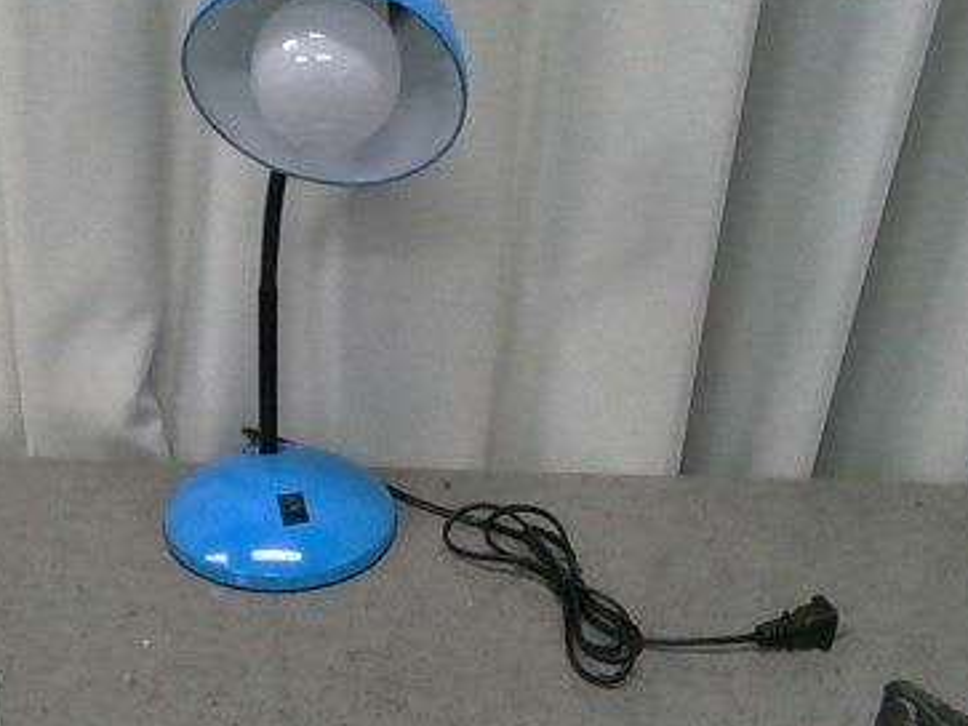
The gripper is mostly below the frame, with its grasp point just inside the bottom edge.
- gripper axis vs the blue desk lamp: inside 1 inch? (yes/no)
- yes
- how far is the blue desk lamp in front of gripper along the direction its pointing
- 13.9 inches from the fingertips.
